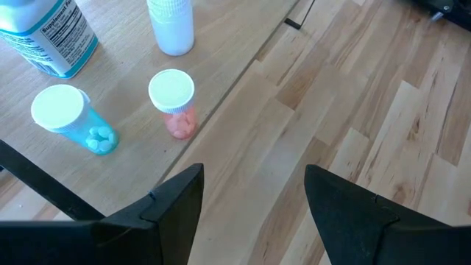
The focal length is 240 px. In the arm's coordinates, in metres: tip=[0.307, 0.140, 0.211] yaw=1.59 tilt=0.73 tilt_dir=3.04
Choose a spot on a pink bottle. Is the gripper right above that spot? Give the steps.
Pink bottle: pixel (173, 103)
Where the gripper would land: (228, 209)
Offset right in the picture: about -0.045 m
Offset up in the picture: about 0.044 m
Picture right, in the arm's axes = (cos(yaw), sin(yaw)) = (cos(1.59), sin(1.59)) = (-0.019, 1.000)
Picture up, in the arm's axes = (-sin(yaw), cos(yaw)) = (-1.000, -0.019)
Move = offset right * picture right + offset up * picture up = -0.045 * (-0.019, 1.000) + 0.044 * (-1.000, -0.019) = (-0.043, -0.046) m
New position = tip + move = (0.307, 0.140) + (-0.043, -0.046) = (0.264, 0.094) m
Length of the move = sqrt((-0.043)^2 + (-0.046)^2) = 0.063 m
Lined up (within 0.02 m)? 0.063 >= 0.02, so no
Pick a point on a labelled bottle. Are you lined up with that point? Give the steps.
Labelled bottle: pixel (44, 33)
Where the gripper would land: (228, 209)
Offset right in the picture: about -0.137 m
Offset up in the picture: about 0.099 m
Picture right, in the arm's axes = (cos(yaw), sin(yaw)) = (cos(1.59), sin(1.59)) = (-0.019, 1.000)
Picture up, in the arm's axes = (-sin(yaw), cos(yaw)) = (-1.000, -0.019)
Move = offset right * picture right + offset up * picture up = -0.137 * (-0.019, 1.000) + 0.099 * (-1.000, -0.019) = (-0.096, -0.139) m
New position = tip + move = (0.307, 0.140) + (-0.096, -0.139) = (0.211, 0.001) m
Length of the move = sqrt((-0.096)^2 + (-0.139)^2) = 0.169 m
Lined up (within 0.02 m)? 0.169 >= 0.02, so no
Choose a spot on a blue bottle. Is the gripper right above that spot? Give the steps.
Blue bottle: pixel (66, 117)
Where the gripper would land: (228, 209)
Offset right in the picture: about -0.100 m
Offset up in the picture: about 0.033 m
Picture right, in the arm's axes = (cos(yaw), sin(yaw)) = (cos(1.59), sin(1.59)) = (-0.019, 1.000)
Picture up, in the arm's axes = (-sin(yaw), cos(yaw)) = (-1.000, -0.019)
Move = offset right * picture right + offset up * picture up = -0.100 * (-0.019, 1.000) + 0.033 * (-1.000, -0.019) = (-0.031, -0.101) m
New position = tip + move = (0.307, 0.140) + (-0.031, -0.101) = (0.276, 0.039) m
Length of the move = sqrt((-0.031)^2 + (-0.101)^2) = 0.106 m
Lined up (within 0.02 m)? 0.106 >= 0.02, so no
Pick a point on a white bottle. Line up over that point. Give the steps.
White bottle: pixel (171, 26)
Where the gripper would land: (228, 209)
Offset right in the picture: about -0.059 m
Offset up in the picture: about 0.125 m
Picture right, in the arm's axes = (cos(yaw), sin(yaw)) = (cos(1.59), sin(1.59)) = (-0.019, 1.000)
Picture up, in the arm's axes = (-sin(yaw), cos(yaw)) = (-1.000, -0.019)
Move = offset right * picture right + offset up * picture up = -0.059 * (-0.019, 1.000) + 0.125 * (-1.000, -0.019) = (-0.124, -0.061) m
New position = tip + move = (0.307, 0.140) + (-0.124, -0.061) = (0.183, 0.079) m
Length of the move = sqrt((-0.124)^2 + (-0.061)^2) = 0.138 m
Lined up before the move (within 0.02 m)? 0.138 >= 0.02, so no
